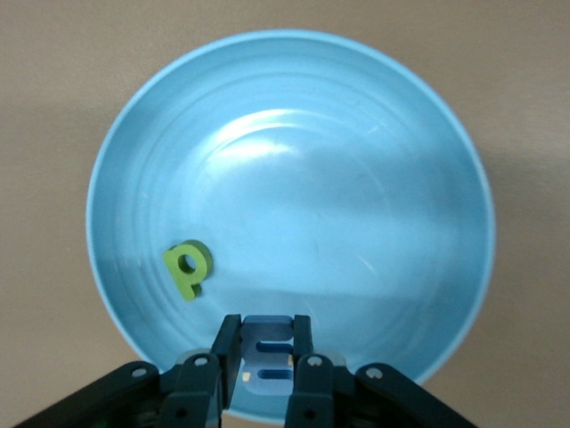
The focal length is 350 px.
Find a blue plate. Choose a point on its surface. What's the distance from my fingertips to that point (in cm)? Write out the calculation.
Where the fingertips would meet: pixel (266, 348), depth ≈ 16.4 cm
Blue plate: pixel (289, 149), depth ≈ 17.9 cm
Ahead = object depth - fingertip depth = 17.9 - 16.4 = 1.5 cm
Right of the fingertips ≈ 1.1 cm
Down from the fingertips ≈ -9.8 cm
Straight-line distance = √(ahead² + right² + down²) = √(1.5² + 1.1² + (-9.8)²) = 10.0 cm
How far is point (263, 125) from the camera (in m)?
0.18
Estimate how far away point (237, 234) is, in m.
0.19
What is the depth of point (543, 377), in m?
0.20
